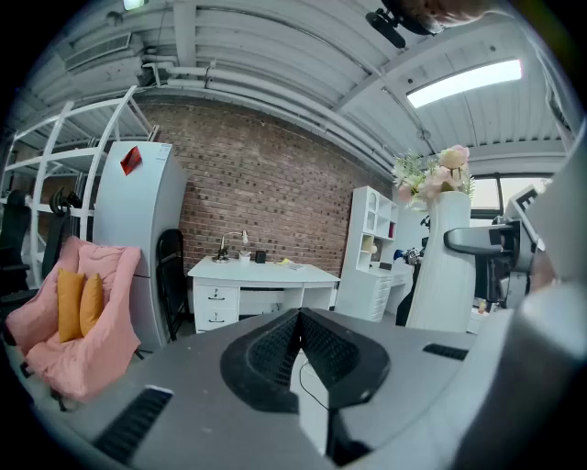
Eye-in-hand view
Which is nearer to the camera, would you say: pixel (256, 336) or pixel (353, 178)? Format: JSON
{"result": "pixel (256, 336)"}
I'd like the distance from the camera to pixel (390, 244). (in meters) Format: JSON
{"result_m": 2.35}
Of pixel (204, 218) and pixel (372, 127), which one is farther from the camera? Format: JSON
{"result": "pixel (372, 127)"}
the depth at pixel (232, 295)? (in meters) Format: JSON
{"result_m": 0.90}
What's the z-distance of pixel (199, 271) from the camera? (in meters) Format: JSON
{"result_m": 0.83}
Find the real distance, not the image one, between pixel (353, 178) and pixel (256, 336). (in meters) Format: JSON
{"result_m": 2.37}
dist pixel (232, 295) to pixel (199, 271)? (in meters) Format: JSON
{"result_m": 0.29}
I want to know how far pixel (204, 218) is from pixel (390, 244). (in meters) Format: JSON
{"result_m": 2.97}
